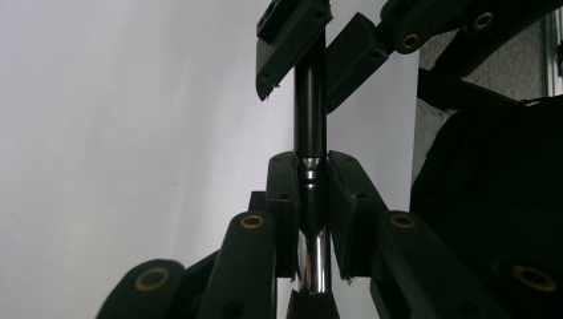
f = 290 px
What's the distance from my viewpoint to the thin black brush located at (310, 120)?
about 3.6 inches
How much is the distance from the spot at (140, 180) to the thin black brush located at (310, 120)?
about 5.9 inches
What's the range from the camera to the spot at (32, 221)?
about 7.2 inches
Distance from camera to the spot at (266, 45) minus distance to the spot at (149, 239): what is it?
about -3.5 inches
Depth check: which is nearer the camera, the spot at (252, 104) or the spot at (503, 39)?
the spot at (252, 104)
